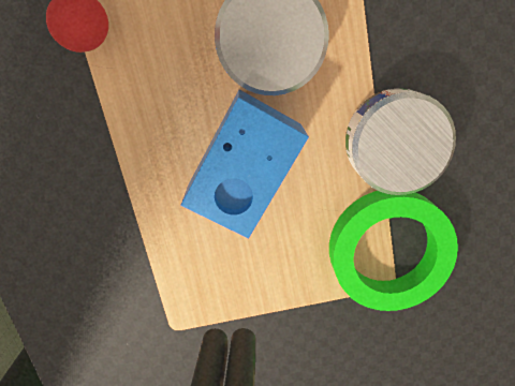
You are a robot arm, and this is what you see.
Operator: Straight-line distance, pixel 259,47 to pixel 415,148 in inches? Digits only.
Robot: 5.8
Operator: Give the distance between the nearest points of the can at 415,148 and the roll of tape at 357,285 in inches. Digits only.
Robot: 0.2
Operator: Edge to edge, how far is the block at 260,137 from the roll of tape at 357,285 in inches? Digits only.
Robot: 2.9
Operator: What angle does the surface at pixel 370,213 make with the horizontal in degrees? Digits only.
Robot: 0
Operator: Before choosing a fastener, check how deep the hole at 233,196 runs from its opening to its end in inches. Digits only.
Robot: 0.5
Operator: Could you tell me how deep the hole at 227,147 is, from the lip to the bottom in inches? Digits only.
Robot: 0.5
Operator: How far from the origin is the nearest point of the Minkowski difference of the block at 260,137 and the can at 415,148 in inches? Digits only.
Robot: 1.5
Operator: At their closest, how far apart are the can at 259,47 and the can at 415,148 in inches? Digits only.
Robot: 2.0
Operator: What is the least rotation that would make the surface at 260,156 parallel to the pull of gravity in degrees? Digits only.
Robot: 90
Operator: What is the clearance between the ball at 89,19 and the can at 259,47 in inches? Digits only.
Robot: 3.1
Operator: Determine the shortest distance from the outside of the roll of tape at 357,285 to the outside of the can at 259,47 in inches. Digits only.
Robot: 4.6
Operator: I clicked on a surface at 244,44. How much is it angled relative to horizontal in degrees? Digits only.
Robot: 0
